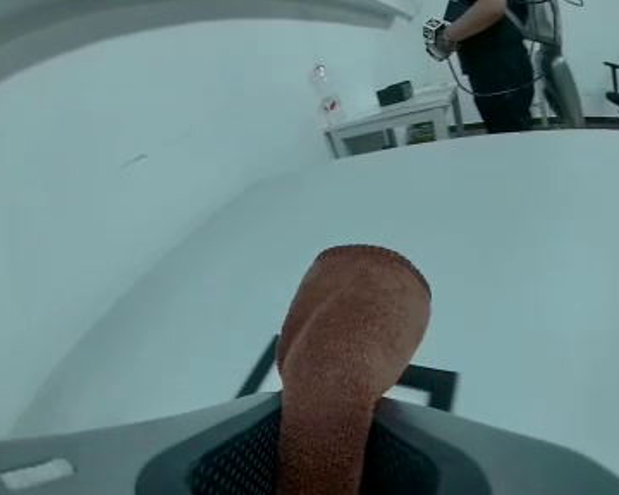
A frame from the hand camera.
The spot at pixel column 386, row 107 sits one hundred sixteen centimetres from the camera.
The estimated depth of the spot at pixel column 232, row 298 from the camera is thirty-two centimetres.
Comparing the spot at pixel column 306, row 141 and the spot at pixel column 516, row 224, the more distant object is the spot at pixel column 306, row 141.
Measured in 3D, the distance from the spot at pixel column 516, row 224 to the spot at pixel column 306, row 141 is one hundred one centimetres.
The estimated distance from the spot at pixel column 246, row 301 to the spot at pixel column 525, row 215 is thirty-three centimetres.
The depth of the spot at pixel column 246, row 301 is thirty centimetres.
